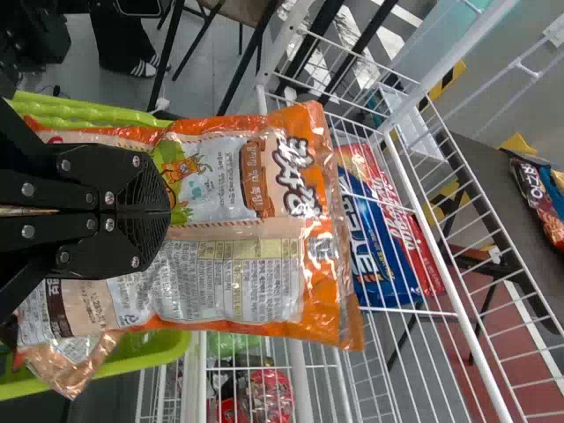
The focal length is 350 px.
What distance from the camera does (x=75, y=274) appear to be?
114mm

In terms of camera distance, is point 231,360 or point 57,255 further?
point 231,360

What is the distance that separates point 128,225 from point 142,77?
6.550ft

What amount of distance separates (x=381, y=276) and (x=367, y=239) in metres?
0.056

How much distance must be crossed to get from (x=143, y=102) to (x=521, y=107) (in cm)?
179.7

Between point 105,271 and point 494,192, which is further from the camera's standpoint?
point 494,192

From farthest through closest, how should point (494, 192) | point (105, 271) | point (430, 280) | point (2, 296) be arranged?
1. point (494, 192)
2. point (430, 280)
3. point (105, 271)
4. point (2, 296)

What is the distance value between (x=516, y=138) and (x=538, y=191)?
0.423 metres

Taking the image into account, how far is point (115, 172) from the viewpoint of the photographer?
0.436 feet

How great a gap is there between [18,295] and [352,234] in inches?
17.31

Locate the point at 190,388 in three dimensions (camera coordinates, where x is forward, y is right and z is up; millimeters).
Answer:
(709, -196, -369)

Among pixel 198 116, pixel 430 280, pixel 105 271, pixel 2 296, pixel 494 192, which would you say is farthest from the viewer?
pixel 198 116

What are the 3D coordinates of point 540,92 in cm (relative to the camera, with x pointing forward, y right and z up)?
(147.9, 109.5, 50.3)

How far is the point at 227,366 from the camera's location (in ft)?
2.495

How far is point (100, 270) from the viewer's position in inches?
4.94

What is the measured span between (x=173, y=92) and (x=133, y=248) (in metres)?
1.976

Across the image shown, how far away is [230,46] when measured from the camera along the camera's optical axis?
250.5 cm

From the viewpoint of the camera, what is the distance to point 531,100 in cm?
150.6

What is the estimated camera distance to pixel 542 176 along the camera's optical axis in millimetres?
1320

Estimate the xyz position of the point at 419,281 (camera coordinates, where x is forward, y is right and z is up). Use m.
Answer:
(0.467, 0.181, -0.097)

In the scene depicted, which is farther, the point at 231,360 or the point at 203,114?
the point at 203,114

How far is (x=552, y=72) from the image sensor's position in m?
1.429

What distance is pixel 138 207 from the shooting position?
0.486 ft
